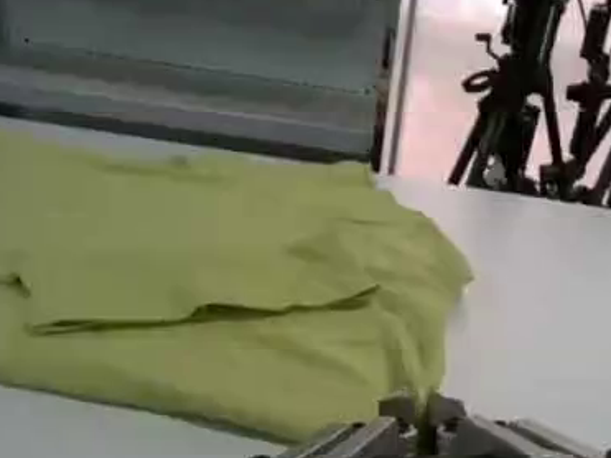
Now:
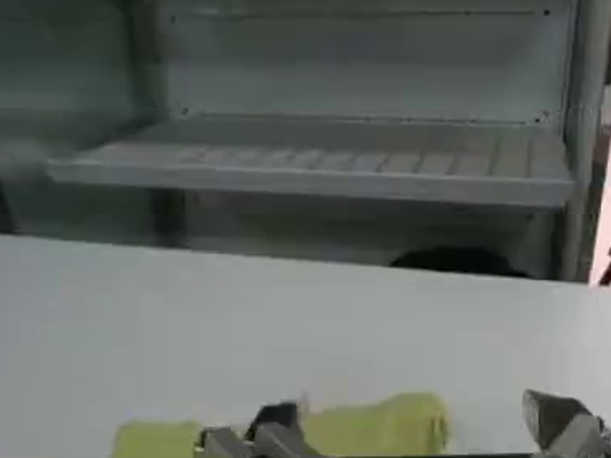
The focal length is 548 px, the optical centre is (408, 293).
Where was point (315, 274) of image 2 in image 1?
[106, 138]
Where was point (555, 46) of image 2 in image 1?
[383, 28]
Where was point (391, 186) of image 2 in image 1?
[219, 123]
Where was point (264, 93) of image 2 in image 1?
[113, 32]
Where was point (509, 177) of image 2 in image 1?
[322, 125]
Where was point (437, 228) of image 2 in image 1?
hidden
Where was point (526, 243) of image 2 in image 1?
hidden
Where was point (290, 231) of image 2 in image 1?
hidden
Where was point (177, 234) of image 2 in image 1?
hidden
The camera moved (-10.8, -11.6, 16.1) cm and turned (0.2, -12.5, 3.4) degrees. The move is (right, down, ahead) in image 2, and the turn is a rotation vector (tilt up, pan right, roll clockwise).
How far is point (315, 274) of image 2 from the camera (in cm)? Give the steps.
In image 1: (106, 138)
Lens distortion: small
Corrected for the turn = (106, 138) rotated by (-0.2, 12.5, -3.4) degrees = (240, 167)
Shift in y = 167 - 274 = -107 px
Pixels from centre = 167 - 293 = -126 px
Depth = (focal length × move down - pixels from centre × move ahead) / shift = (548 × (-11.6) - (-126) × 16.1) / (-107) = (-6356.8 - (-2028.6)) / (-107) = -4328.2 / (-107) = 40.5 cm
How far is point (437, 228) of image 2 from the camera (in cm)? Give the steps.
In image 1: hidden, so can't triangulate
Depth ≈ 120.2 cm
